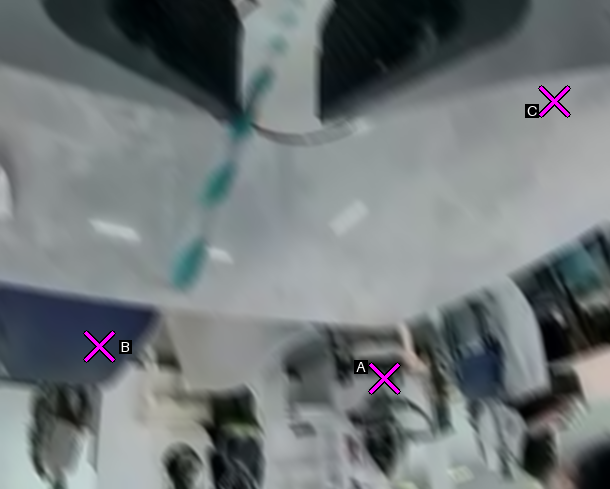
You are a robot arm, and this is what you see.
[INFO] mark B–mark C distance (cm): 90.9
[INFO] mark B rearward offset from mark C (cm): 42.3
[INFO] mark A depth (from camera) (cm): 234.8
